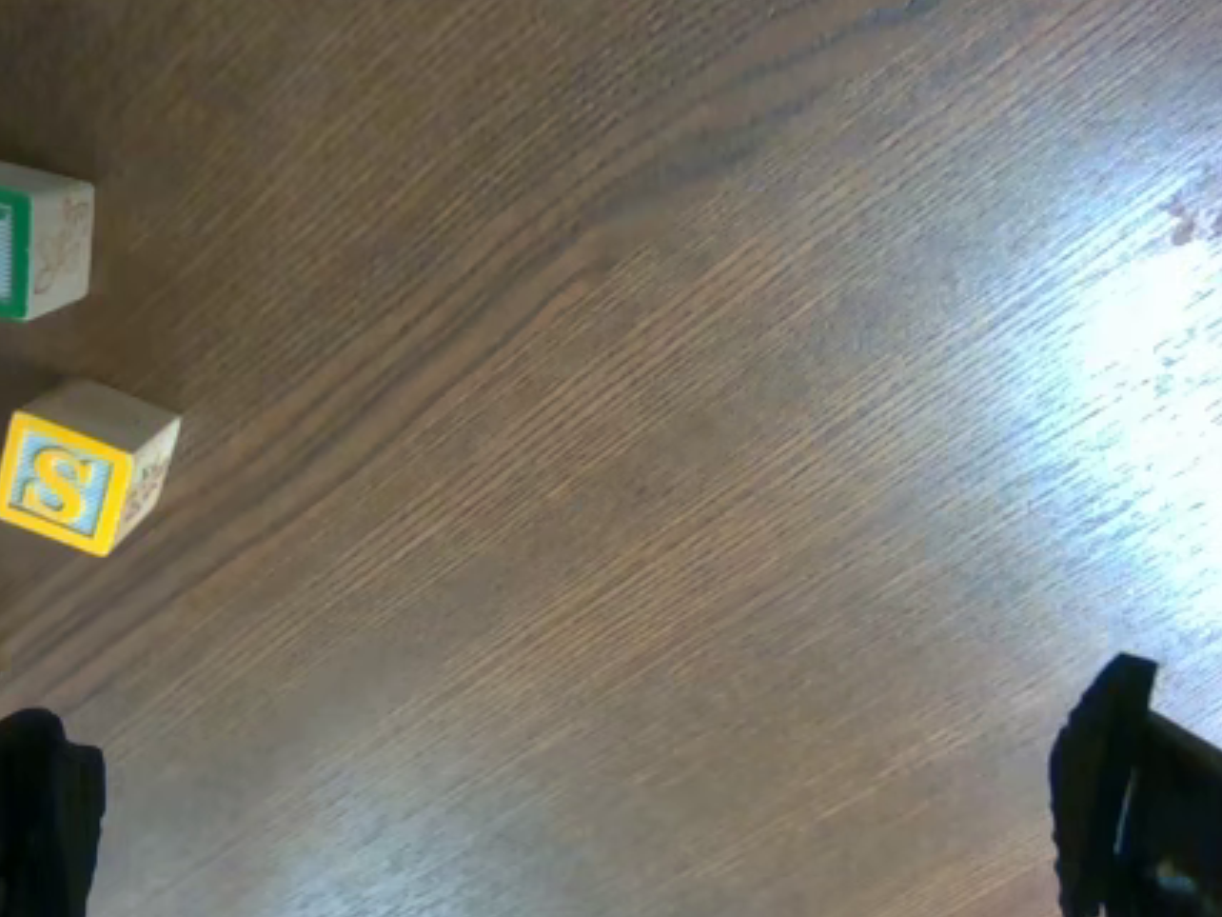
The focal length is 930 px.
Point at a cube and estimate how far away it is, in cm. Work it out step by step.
Location: (89, 444)
Endpoints: (9, 436), (158, 493)
Size in the image = √((158 - 9)² + (493 - 436)²) = 160 px
True size ≈ 3.8 cm
Depth = focal length × true size / size in the image = 930 × 3.8 / 160 = 22.1 cm
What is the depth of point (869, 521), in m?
0.256
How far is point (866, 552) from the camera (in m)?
0.259
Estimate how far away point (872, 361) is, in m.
0.241
